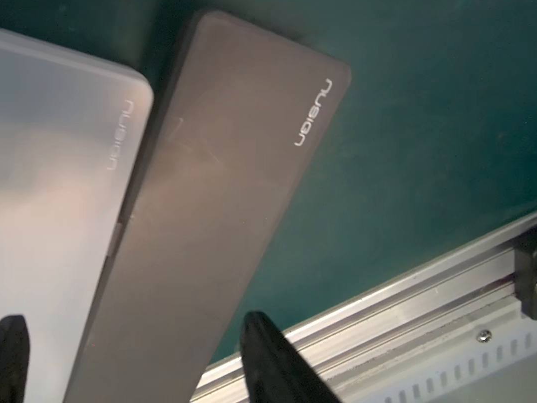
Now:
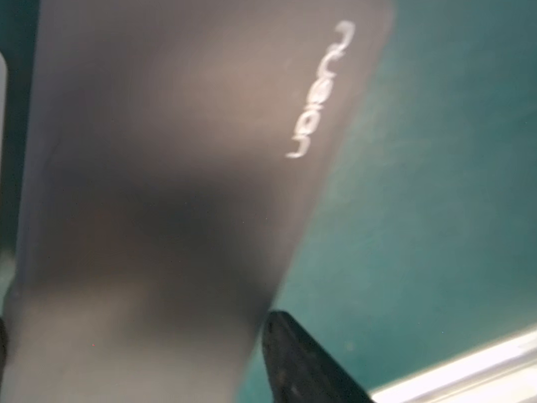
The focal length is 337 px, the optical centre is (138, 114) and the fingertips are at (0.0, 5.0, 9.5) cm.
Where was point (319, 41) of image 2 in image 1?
[315, 87]
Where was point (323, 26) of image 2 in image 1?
[318, 80]
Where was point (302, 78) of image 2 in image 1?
[306, 104]
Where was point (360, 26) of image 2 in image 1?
[335, 82]
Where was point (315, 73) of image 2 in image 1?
[312, 103]
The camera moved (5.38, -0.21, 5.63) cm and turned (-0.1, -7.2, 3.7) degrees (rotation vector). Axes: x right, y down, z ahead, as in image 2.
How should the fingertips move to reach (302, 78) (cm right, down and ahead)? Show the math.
Same point in image 1: (306, 104)
Lens distortion: small
Without the rotation = (306, 104) rotated by (0.1, 7.2, -3.7) degrees = (362, 90)
Parallax in x = 362 - 302 = 60 px
Pixels from centre = 362 - 138 = 224 px
Depth = (focal length × move right - pixels from centre × move ahead) / parallax = (337 × 5.38 - 224 × 5.63) / 60 = (1813.06 - 1261.12) / 60 = 551.94 / 60 = 9.2 cm
Right of the camera = (x - centre x) × depth / focal length = (302 - 138) × 9.2 / 337 = 4.5 cm
Down from the camera = (y - centre y) × depth / focal length = (78 - 114) × 9.2 / 337 = -1.0 cm
From the fingertips = (right, down, depth) - fingertips = (4.5, -1.0, 9.2) - (0.0, 5.0, 9.5) = (4.5, -6.0, -0.3) cm
Is that point where the fingertips would close? no
